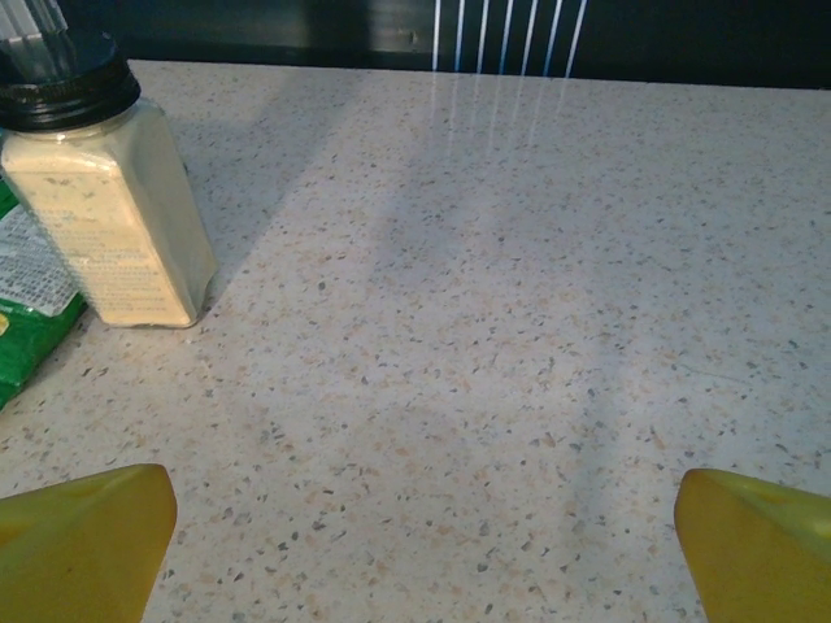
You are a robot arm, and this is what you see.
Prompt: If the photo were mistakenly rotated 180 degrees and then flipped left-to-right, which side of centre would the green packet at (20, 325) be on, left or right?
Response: Left

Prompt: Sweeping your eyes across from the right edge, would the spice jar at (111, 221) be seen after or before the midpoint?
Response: After

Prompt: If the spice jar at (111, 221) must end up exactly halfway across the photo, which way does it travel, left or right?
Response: Right

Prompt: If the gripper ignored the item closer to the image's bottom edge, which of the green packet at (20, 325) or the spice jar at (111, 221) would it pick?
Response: The spice jar

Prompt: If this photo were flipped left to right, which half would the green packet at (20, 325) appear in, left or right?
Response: Right

